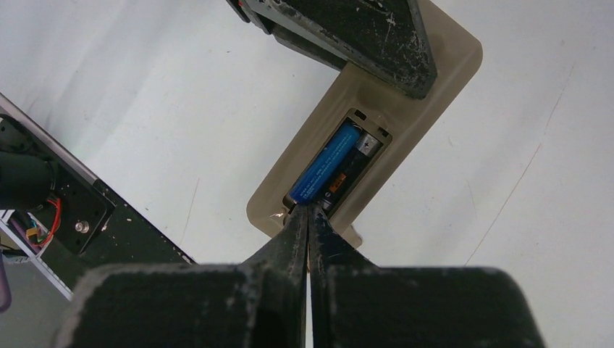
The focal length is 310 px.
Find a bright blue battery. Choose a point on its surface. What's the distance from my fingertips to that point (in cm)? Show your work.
Where the fingertips would meet: pixel (308, 211), depth: about 14.9 cm
Bright blue battery: pixel (312, 180), depth: about 14.1 cm
Ahead = object depth - fingertip depth = 14.1 - 14.9 = -0.8 cm
Right of the fingertips: about 0.2 cm
Down from the fingertips: about -1.5 cm
Total distance = sqrt(ahead^2 + right^2 + down^2) = sqrt((-0.8)^2 + 0.2^2 + (-1.5)^2) = 1.7 cm
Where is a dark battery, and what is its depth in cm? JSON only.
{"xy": [350, 168], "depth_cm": 14.2}
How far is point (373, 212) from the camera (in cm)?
29.3
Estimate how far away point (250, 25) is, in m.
0.337
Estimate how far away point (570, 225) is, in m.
0.258
